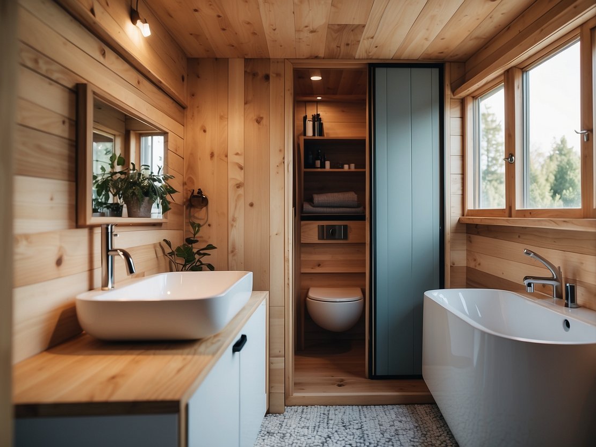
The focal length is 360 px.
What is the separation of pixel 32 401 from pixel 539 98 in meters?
2.37

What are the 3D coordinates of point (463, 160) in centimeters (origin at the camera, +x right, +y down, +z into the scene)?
(114, -43, 247)

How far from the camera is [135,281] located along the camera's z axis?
1.55 meters

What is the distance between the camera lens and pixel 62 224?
4.06 feet

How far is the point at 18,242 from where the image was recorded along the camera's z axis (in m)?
1.04

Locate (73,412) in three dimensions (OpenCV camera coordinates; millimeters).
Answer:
(-509, 430, 835)

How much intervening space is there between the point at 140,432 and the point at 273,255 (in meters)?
1.56

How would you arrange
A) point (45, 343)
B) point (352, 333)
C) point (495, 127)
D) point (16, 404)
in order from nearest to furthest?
1. point (16, 404)
2. point (45, 343)
3. point (495, 127)
4. point (352, 333)

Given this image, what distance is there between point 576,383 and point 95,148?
1.87 m

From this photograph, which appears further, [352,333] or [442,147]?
[352,333]

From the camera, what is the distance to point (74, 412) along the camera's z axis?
0.84 m

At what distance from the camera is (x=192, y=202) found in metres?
2.39

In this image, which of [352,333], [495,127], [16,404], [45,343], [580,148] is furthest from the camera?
[352,333]

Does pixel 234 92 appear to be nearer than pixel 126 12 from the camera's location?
No

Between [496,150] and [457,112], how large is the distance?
43 centimetres

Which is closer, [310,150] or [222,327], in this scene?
[222,327]

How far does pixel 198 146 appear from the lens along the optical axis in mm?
2406

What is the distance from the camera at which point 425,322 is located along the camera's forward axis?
84.3 inches

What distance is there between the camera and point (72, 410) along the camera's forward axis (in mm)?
835

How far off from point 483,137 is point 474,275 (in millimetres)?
918

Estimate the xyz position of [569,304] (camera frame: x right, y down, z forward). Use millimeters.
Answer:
(1217, 364, 1605)

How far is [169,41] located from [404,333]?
236cm

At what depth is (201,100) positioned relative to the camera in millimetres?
2415
